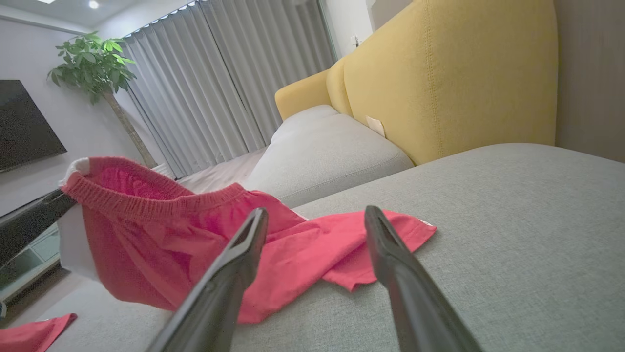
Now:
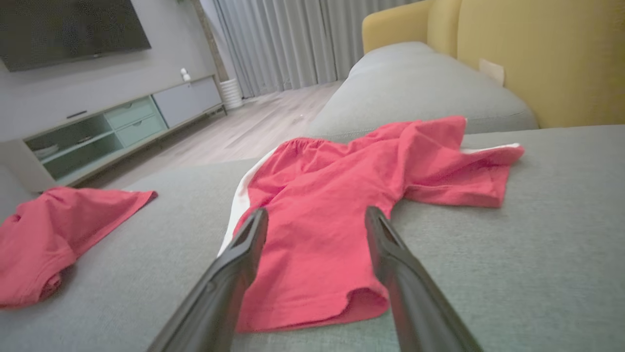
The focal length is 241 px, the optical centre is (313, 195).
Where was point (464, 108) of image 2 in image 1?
[353, 163]
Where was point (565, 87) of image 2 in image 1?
[417, 133]
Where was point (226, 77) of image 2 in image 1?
[154, 163]
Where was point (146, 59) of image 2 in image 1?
[62, 163]
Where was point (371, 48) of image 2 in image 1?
[288, 115]
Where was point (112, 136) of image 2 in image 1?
[27, 252]
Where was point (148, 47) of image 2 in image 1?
[63, 150]
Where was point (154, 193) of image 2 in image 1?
[72, 315]
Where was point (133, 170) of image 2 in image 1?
[56, 286]
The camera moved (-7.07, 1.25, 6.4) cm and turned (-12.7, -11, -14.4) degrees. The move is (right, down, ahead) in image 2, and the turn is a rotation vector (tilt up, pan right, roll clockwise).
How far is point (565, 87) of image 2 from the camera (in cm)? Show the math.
Same point in image 1: (417, 133)
Lens distortion: too large to triangulate
Depth: about 44.4 cm
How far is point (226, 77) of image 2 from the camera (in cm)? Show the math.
Same point in image 1: (154, 163)
Lens distortion: small
Without the rotation = (154, 163) rotated by (12.7, 11, 14.4) degrees = (224, 80)
Parallax in y = 80 - 77 = 3 px, too small to triangulate
Depth: about 324.1 cm
